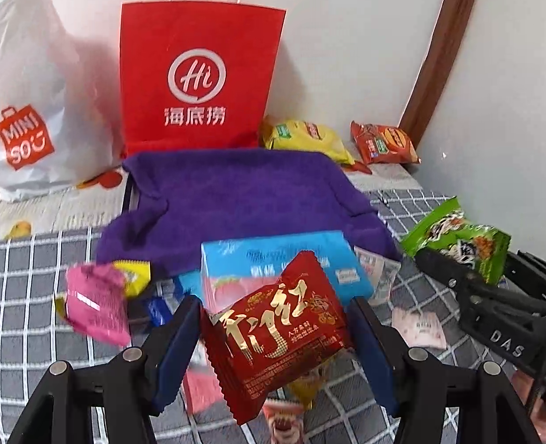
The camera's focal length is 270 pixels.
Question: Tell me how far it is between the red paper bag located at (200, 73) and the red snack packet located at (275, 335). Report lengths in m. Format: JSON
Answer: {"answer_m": 0.369}

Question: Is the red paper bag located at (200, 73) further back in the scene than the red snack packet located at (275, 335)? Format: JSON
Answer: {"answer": true}

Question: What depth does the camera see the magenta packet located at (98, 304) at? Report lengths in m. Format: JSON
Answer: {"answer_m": 0.182}

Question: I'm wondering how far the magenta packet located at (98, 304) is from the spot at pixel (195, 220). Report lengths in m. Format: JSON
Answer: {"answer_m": 0.178}

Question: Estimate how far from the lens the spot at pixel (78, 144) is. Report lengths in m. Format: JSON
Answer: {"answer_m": 0.309}

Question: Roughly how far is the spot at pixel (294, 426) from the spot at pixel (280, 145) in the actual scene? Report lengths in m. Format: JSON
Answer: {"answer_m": 0.426}

